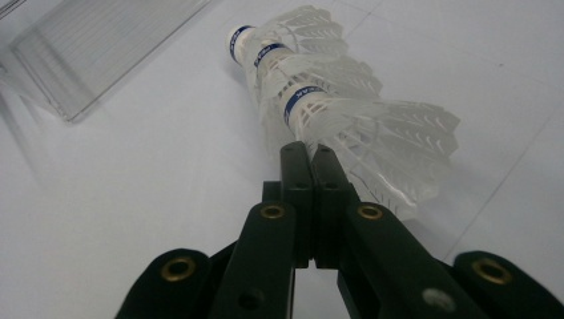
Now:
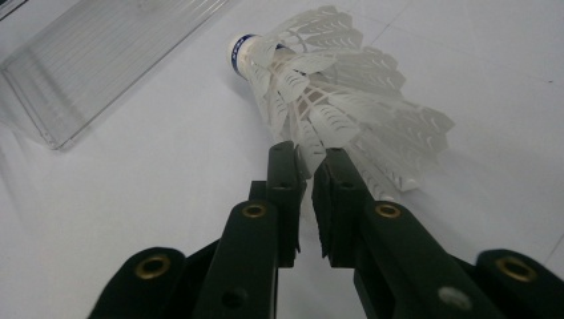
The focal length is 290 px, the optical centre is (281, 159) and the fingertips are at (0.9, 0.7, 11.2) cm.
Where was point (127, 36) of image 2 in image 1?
[131, 19]
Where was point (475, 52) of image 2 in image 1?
[443, 39]
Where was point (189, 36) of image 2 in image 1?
[190, 20]
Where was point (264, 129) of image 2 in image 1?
[258, 116]
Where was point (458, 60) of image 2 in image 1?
[428, 46]
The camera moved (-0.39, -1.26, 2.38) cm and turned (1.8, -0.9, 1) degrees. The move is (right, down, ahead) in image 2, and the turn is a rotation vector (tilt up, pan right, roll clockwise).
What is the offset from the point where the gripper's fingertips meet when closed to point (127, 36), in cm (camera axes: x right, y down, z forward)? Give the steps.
In image 1: (131, 19)
Lens distortion: small
Without the rotation = (131, 19) rotated by (-1.8, 0.9, -1) degrees = (137, 34)
Shift in x = 137 - 127 = 10 px
Pixels from centre = 137 - 281 = -144 px
Depth = (focal length · move right - pixels from centre · move ahead) / shift = (290 · (-0.39) - (-144) · 2.38) / 10 = (-113.1 - (-342.72)) / 10 = 229.62 / 10 = 23.0 cm
Right of the camera ≈ -12.4 cm
Down from the camera ≈ -9.8 cm
Offset = (right, down, depth) - fingertips = (-12.4, -9.8, 23.0) - (0.9, 0.7, 11.2) = (-13.3, -10.5, 11.8) cm
Would closing now pinch that exact spot? no
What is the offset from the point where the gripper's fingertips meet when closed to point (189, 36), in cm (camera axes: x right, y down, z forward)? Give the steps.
In image 1: (190, 20)
Lens distortion: small
Without the rotation = (190, 20) rotated by (-1.8, 0.9, -1) degrees = (194, 33)
Shift in x = 194 - 189 = 5 px, too small to triangulate
Estimated depth ≈ 21.9 cm
Right of the camera = (x - centre x) · depth / focal length = (189 - 281) · 21.9 / 290 = -6.9 cm
Down from the camera = (y - centre y) · depth / focal length = (36 - 159) · 21.9 / 290 = -9.3 cm
Offset = (right, down, depth) - fingertips = (-6.9, -9.3, 21.9) - (0.9, 0.7, 11.2) = (-7.8, -10.0, 10.7) cm
Would closing now pinch that exact spot? no
